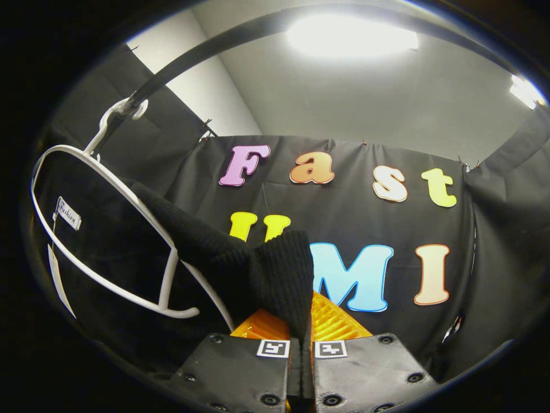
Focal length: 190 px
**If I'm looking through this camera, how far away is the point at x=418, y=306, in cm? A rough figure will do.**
39cm

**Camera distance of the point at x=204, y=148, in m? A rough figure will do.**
1.23m

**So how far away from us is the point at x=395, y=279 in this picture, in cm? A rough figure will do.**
48cm

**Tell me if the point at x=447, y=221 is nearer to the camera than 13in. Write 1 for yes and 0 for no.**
0

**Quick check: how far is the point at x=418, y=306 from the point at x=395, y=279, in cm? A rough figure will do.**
16cm

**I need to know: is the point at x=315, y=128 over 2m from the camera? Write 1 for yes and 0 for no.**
1

